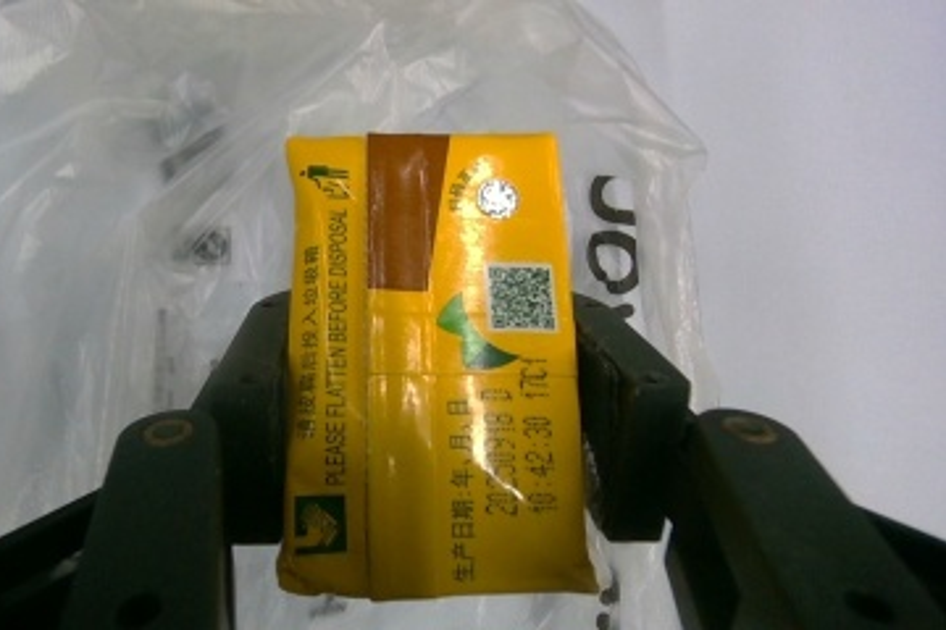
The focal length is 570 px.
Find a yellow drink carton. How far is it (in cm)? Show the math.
Location: (429, 355)
Endpoints: (440, 135), (440, 597)
Apparent size = 597 - 135 = 462 px
Real size ≈ 6.7 cm
Distance from the camera = focal length × real size / apparent size = 570 × 6.7 / 462 = 8.3 cm
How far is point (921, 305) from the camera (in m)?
0.252
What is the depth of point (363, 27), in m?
0.180
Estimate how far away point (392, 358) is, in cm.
8.1
